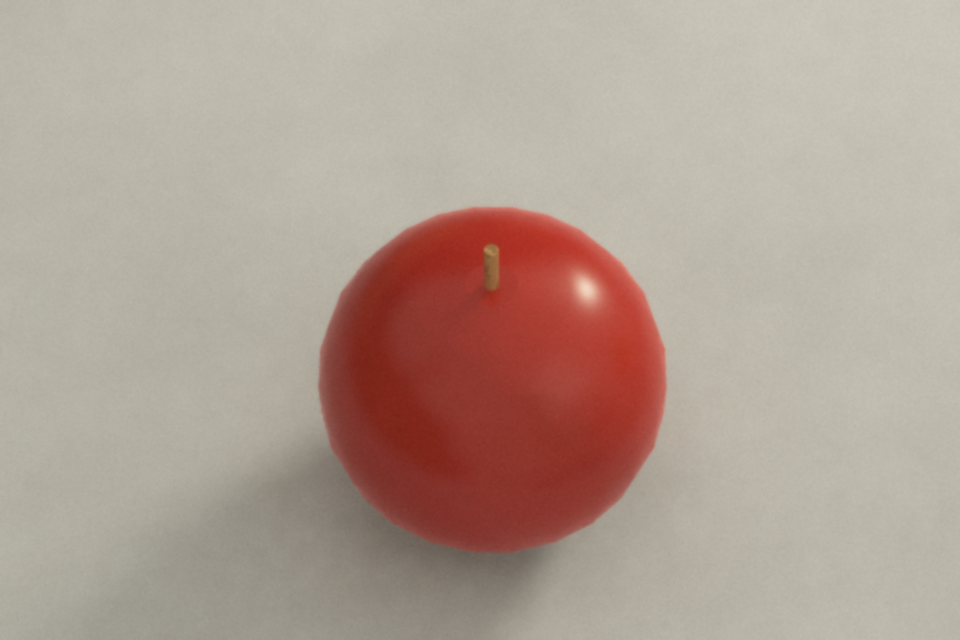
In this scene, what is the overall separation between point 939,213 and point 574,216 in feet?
0.254

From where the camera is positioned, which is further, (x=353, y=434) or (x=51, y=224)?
(x=51, y=224)

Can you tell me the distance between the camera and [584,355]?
406mm

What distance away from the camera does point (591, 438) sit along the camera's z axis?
0.408m

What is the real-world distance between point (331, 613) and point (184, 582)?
29 millimetres

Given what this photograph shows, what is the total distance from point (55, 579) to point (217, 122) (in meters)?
0.116

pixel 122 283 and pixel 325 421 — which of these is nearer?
pixel 325 421

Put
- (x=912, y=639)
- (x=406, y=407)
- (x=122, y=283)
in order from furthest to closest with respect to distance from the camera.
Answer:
(x=122, y=283) > (x=912, y=639) > (x=406, y=407)

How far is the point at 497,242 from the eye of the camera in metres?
0.416

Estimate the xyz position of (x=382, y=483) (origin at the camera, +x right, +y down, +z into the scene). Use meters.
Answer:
(-0.017, 0.029, 0.415)

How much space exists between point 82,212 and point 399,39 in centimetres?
8.3

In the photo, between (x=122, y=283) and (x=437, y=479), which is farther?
(x=122, y=283)

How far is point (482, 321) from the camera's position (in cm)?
40.5

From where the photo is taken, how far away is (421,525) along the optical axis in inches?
16.49

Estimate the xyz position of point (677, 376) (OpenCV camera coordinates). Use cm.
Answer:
(4.0, 1.1, 47.0)

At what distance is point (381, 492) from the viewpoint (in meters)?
0.418

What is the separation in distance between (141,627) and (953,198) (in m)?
0.194

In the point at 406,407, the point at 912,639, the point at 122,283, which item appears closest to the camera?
the point at 406,407

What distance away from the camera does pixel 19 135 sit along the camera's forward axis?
1.667ft

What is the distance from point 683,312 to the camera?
1.571 feet

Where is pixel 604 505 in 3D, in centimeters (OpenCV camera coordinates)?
(2.3, 3.4, 42.2)

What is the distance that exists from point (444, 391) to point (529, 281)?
0.083 feet

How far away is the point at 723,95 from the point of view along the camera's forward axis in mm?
513
